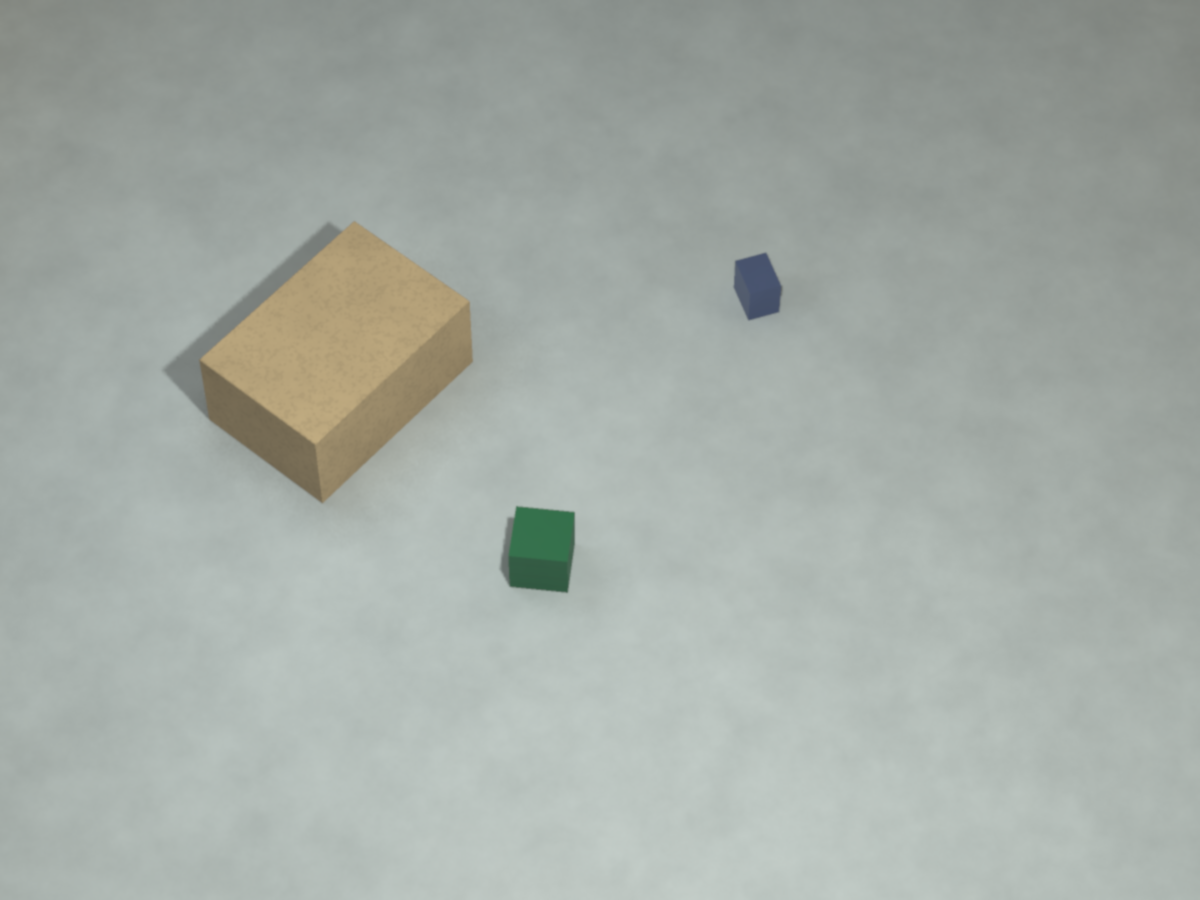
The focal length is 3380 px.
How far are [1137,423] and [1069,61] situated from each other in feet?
1.387

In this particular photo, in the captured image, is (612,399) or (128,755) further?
(612,399)

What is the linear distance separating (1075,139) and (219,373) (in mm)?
857

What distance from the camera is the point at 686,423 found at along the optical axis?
3022mm

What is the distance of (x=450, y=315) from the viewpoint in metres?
2.971

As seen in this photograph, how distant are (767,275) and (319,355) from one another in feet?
1.378

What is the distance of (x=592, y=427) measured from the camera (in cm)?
301.9

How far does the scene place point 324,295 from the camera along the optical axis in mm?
2983

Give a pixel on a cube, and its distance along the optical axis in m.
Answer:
(541, 549), 2.888 m

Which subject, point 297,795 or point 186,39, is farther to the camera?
point 186,39

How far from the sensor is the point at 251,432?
297.5 cm

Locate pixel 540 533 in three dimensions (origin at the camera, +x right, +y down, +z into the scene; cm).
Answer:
(-5.1, 7.2, 289.7)

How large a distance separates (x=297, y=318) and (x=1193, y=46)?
93.3 centimetres

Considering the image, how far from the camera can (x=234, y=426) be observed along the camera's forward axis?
2993 millimetres

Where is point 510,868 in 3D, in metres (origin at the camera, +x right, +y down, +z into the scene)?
(-0.074, 0.344, 2.776)

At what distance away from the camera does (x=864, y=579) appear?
9.616 feet

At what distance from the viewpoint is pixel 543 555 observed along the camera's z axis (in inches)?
113.55

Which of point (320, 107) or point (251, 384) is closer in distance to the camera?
point (251, 384)
